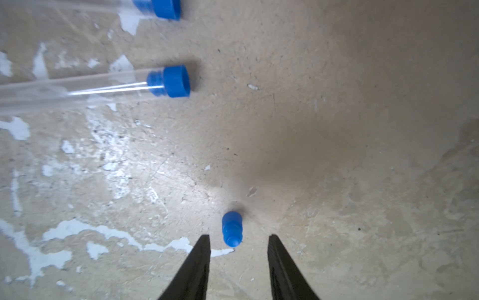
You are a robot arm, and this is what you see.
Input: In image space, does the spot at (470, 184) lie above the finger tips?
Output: yes
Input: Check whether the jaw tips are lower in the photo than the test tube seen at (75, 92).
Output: yes
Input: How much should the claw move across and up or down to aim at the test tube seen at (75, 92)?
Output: left: 9.8 centimetres, up: 7.2 centimetres
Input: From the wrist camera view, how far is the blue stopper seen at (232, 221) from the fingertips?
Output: 2.9 centimetres
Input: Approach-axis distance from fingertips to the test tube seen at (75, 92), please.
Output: 4.0 centimetres
